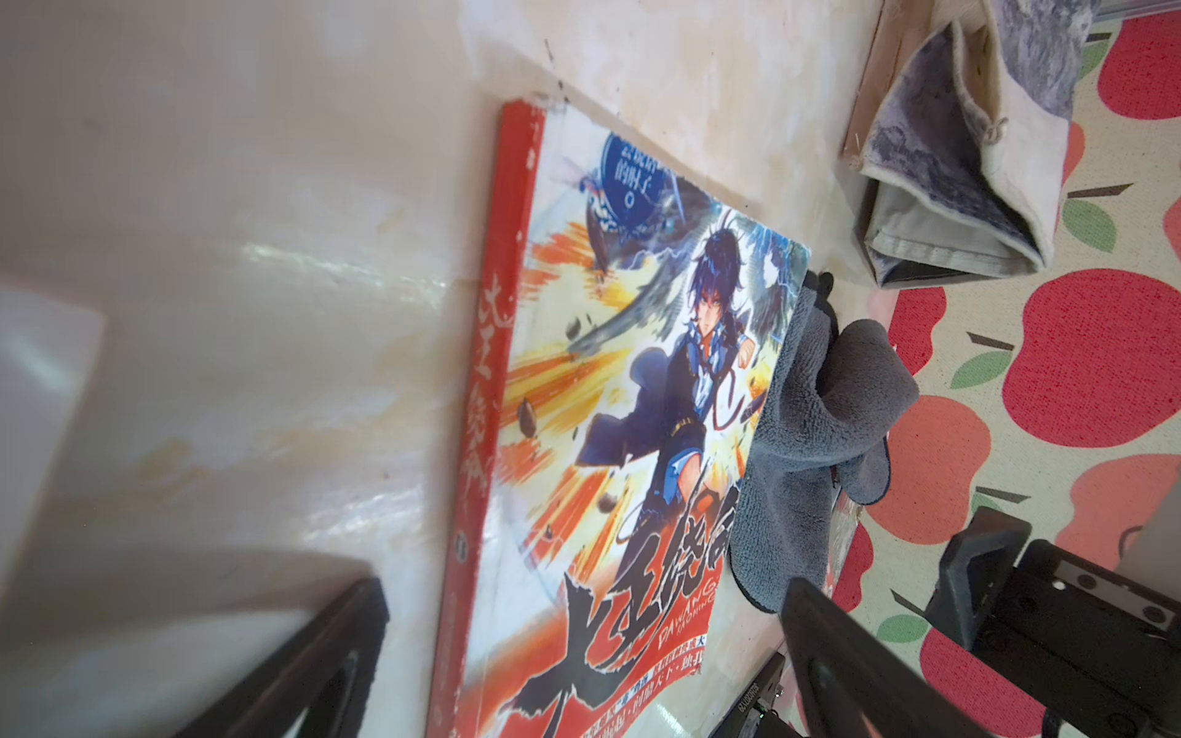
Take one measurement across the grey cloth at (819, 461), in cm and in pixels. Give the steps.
Physical size ≈ 19.5 cm
Edges: (769, 611), (867, 320)
Apparent size = sqrt((867 - 769)^2 + (611 - 320)^2) = 307 px
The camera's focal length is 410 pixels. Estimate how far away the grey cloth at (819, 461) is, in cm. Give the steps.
Distance from the camera = focal length * physical size / apparent size = 410 * 19.5 / 307 = 26.0 cm
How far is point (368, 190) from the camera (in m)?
0.08
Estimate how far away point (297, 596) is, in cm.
8.4
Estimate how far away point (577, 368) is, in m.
0.11
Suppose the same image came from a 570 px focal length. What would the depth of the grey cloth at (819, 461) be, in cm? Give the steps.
Distance from the camera = focal length * physical size / apparent size = 570 * 19.5 / 307 = 36.2 cm
